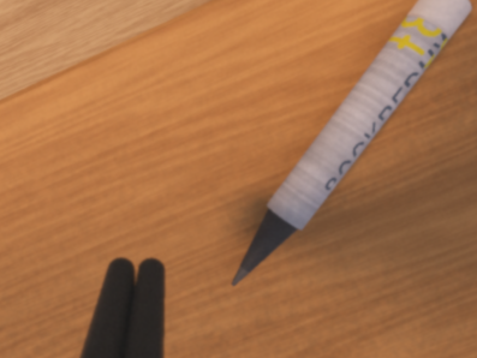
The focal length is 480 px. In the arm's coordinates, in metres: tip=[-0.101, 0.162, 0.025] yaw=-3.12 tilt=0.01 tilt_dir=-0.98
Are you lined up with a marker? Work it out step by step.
Marker: pixel (358, 119)
Where the gripper would land: (150, 208)
Offset right in the image ≈ 0.075 m
Offset up in the image ≈ 0.038 m
Image right, in the arm's axes = (cos(yaw), sin(yaw)) = (cos(-3.12), sin(-3.12)) = (-1.000, -0.022)
Image up, in the arm's axes = (-sin(yaw), cos(yaw)) = (0.022, -1.000)
Move = offset right × image right + offset up × image up = 0.075 × (-1.000, -0.022) + 0.038 × (0.022, -1.000) = (-0.074, -0.040) m
Goal = tip + move = (-0.101, 0.162) + (-0.074, -0.040) = (-0.175, 0.122) m
Distance to move = √((-0.074)² + (-0.040)²) = 0.084 m
Lined up (within 0.02 m)? 0.084 ≥ 0.02, so no
